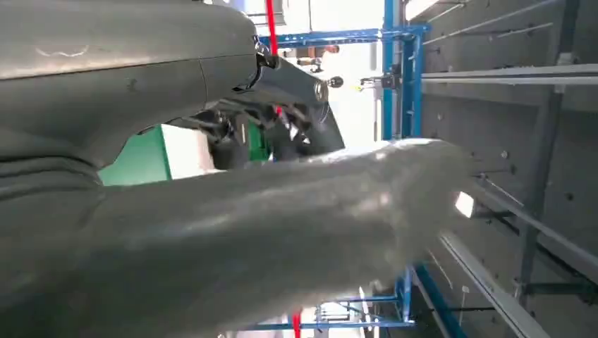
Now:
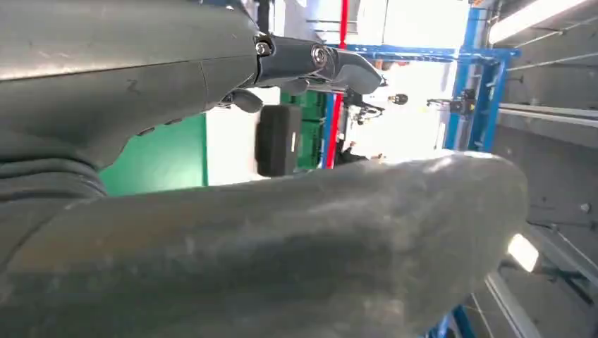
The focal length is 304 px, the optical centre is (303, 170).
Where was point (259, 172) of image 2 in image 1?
[215, 166]
